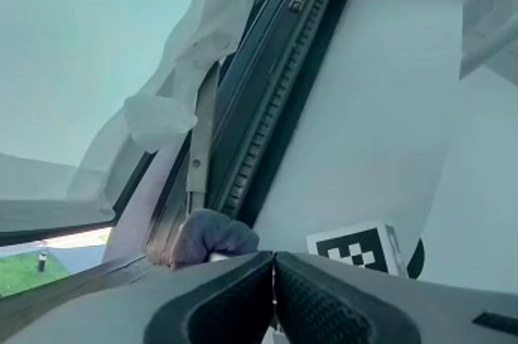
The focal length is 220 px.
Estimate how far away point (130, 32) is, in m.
0.223
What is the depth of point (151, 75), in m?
0.283
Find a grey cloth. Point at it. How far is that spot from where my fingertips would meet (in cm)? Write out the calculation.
Where the fingertips would meet: pixel (286, 245), depth ≈ 11.0 cm
Grey cloth: pixel (205, 231), depth ≈ 23.2 cm
Forward = object depth - fingertip depth = 23.2 - 11.0 = 12.2 cm
Right of the fingertips ≈ -7.9 cm
Down from the fingertips ≈ 4.5 cm
Straight-line distance = √(forward² + right² + down²) = √(12.2² + (-7.9)² + 4.5²) = 15.2 cm
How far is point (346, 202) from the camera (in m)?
0.320
